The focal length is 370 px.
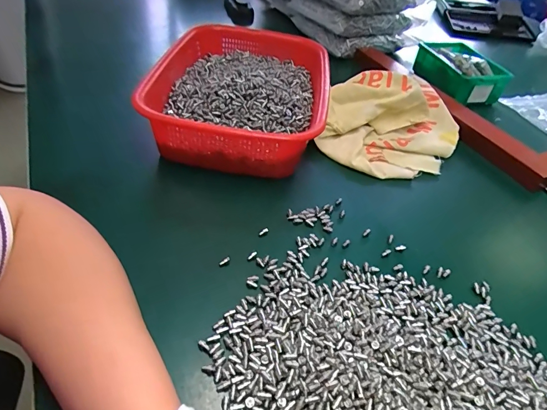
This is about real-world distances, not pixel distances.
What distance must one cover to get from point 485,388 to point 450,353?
0.030 m

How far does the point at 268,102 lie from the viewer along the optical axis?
43.4 centimetres

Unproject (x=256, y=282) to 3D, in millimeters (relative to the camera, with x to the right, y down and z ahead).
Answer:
(-15, 67, 315)

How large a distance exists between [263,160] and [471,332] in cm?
24.9

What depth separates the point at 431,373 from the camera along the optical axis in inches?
10.43

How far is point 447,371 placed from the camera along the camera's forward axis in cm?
26.7

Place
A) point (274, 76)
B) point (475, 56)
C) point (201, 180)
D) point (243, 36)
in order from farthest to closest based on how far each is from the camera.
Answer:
point (475, 56), point (243, 36), point (274, 76), point (201, 180)

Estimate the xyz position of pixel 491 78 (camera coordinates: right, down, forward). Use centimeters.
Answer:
(34.8, -20.2, 58.5)

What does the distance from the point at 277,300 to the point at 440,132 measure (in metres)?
0.365

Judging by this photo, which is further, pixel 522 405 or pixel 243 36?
pixel 243 36

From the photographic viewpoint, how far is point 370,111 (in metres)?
0.479

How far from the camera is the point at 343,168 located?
0.449 m

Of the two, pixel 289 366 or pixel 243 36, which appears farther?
pixel 243 36

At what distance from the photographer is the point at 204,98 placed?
43.3cm

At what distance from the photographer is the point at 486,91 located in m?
0.595

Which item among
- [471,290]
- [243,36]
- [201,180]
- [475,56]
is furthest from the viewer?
[475,56]

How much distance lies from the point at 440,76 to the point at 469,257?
1.277 feet

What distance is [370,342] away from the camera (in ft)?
0.909

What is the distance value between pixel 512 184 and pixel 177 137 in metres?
0.415

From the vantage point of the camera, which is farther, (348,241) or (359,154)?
(359,154)

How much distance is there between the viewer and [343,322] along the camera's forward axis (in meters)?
0.289

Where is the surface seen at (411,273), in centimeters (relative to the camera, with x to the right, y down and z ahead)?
(12.8, 6.4, 34.0)

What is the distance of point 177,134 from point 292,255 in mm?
170
